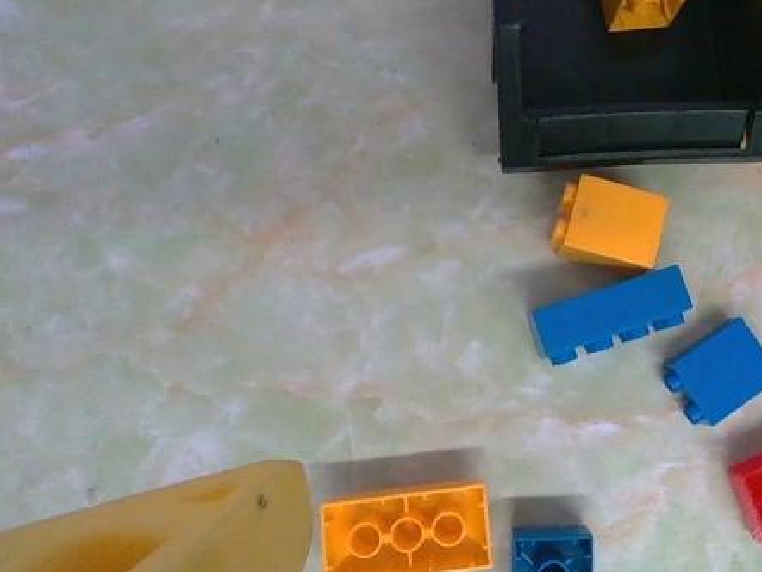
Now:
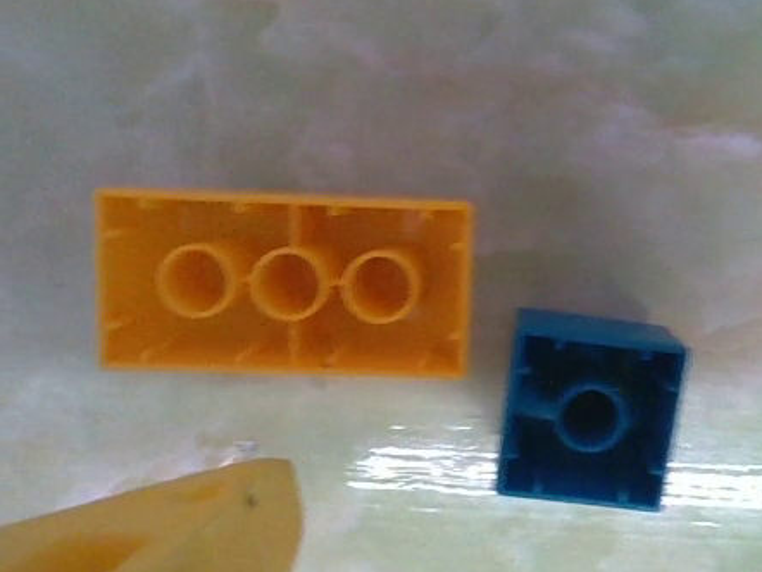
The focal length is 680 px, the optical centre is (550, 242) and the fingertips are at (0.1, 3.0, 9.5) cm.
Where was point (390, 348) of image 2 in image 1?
[454, 558]
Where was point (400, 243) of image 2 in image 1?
[455, 507]
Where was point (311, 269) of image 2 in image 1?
[416, 526]
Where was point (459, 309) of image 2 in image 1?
[485, 533]
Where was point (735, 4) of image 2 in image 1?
[592, 363]
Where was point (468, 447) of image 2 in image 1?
out of view
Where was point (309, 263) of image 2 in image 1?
[415, 523]
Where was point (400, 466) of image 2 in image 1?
out of view
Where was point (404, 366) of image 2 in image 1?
[463, 565]
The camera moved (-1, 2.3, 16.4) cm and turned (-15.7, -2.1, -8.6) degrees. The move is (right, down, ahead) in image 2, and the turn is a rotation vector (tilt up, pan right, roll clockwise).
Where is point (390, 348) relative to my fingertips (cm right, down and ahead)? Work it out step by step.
Match in image 1: (454, 558)
Lens distortion: small
With the camera's turn undone = (454, 558) rotated by (15.7, 2.1, 8.6) degrees = (457, 338)
Parallax in x = 457 - 390 = 67 px
Pixels from centre = 457 - 550 = -93 px
Depth = (focal length * move right - pixels from centre * move ahead) / parallax = (680 * (-1) - (-93) * 16.4) / 67 = (-680 - (-1525.2)) / 67 = 845.2 / 67 = 12.6 cm
Right of the camera = (x - centre x) * depth / focal length = (390 - 550) * 12.6 / 680 = -3.0 cm
Down from the camera = (y - centre y) * depth / focal length = (348 - 242) * 12.6 / 680 = 2.0 cm
Offset = (right, down, depth) - fingertips = (-3.0, 2.0, 12.6) - (0.1, 3.0, 9.5) = (-3.1, -1.0, 3.1) cm
If I closed now, would that point be between the fingertips? no
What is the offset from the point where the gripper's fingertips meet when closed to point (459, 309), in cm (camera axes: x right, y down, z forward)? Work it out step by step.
Match in image 1: (485, 533)
Lens distortion: small
With the camera's turn undone = (485, 533) rotated by (15.7, 2.1, 8.6) degrees = (488, 321)
Parallax in x = 488 - 459 = 29 px
Pixels from centre = 488 - 550 = -62 px
Depth = (focal length * move right - pixels from centre * move ahead) / parallax = (680 * (-1) - (-62) * 16.4) / 29 = (-680 - (-1016.8)) / 29 = 336.8 / 29 = 11.6 cm
Right of the camera = (x - centre x) * depth / focal length = (459 - 550) * 11.6 / 680 = -1.6 cm
Down from the camera = (y - centre y) * depth / focal length = (309 - 242) * 11.6 / 680 = 1.1 cm
Offset = (right, down, depth) - fingertips = (-1.6, 1.1, 11.6) - (0.1, 3.0, 9.5) = (-1.7, -1.9, 2.1) cm
If I closed now, would that point be between the fingertips? no
